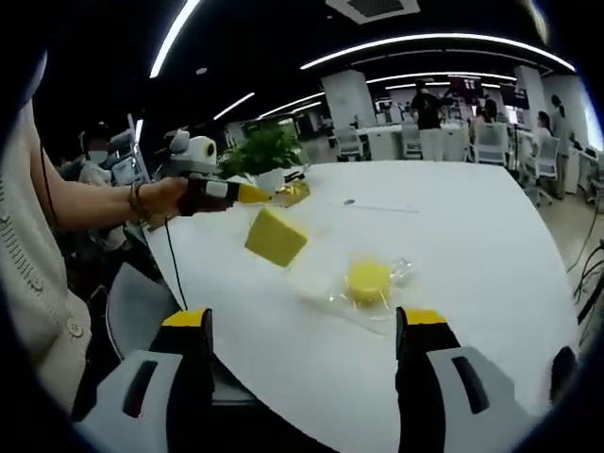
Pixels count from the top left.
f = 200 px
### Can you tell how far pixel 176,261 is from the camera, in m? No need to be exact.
0.63 meters

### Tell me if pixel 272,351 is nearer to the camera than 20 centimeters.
Nope

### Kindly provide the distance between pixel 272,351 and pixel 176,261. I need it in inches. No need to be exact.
22 inches

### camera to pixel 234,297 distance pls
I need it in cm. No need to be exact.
41 centimeters

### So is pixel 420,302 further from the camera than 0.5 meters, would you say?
Nope

